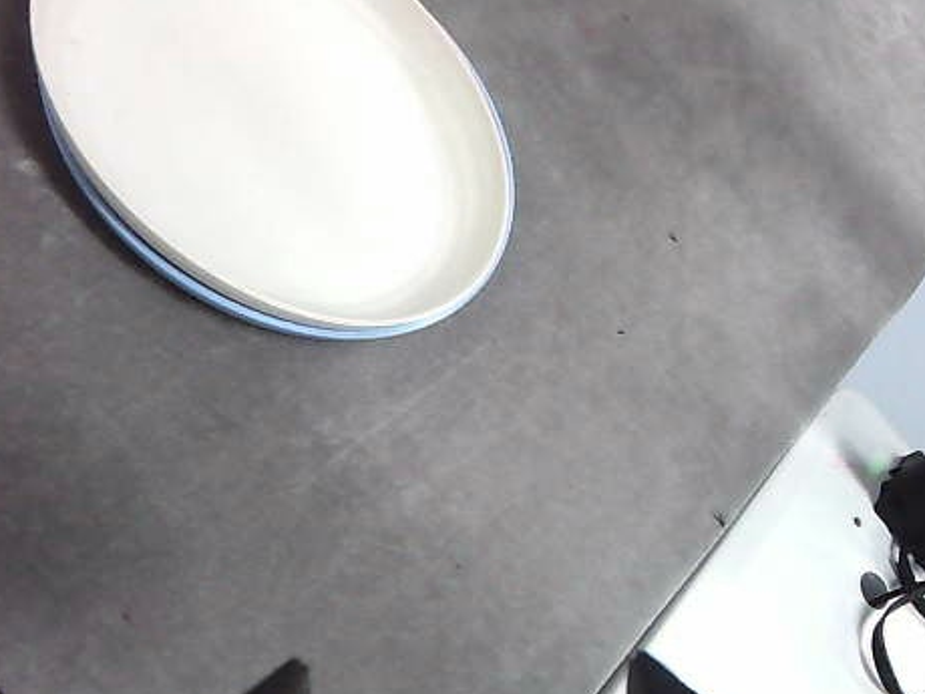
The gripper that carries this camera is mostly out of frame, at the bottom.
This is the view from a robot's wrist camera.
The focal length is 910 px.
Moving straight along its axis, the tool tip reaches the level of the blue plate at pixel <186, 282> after 23.5 cm.
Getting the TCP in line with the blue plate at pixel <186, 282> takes 10.6 cm left and 1.5 cm up.
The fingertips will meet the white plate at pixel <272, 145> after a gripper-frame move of 8.6 cm left, 6.1 cm up and 30.8 cm forward.
